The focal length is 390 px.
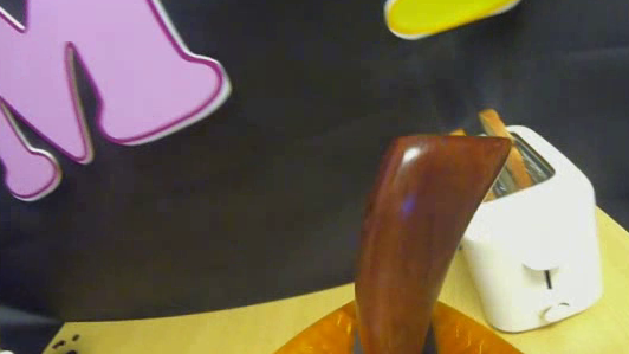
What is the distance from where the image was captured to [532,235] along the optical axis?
0.251m

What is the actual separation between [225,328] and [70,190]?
315mm

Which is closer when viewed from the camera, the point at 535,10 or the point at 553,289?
the point at 553,289

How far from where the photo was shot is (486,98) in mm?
382

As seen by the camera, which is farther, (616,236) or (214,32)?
(616,236)

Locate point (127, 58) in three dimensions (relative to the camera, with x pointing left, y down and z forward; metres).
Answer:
(0.177, -0.115, 0.303)

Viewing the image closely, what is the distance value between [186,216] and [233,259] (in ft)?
0.317

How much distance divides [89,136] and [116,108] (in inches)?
2.14

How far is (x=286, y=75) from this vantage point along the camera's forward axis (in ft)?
1.114

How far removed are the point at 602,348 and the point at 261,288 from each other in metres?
0.431

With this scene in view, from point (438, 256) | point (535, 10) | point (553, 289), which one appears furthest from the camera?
point (535, 10)

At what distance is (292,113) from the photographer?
36.6 centimetres

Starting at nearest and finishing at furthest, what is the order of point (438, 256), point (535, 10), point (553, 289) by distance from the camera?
point (438, 256) < point (553, 289) < point (535, 10)

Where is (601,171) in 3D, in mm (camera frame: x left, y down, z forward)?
(-372, 2, 395)

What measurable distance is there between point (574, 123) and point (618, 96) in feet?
0.233

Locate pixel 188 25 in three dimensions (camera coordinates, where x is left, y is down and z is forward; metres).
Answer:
(0.116, -0.145, 0.297)

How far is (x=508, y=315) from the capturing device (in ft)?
0.964

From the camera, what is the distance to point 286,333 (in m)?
0.475

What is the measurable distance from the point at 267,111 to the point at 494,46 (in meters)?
0.248

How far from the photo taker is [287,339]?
0.465 metres

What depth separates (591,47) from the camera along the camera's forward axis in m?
0.316

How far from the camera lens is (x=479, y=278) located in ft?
0.954

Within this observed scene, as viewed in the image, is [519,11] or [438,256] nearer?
[438,256]
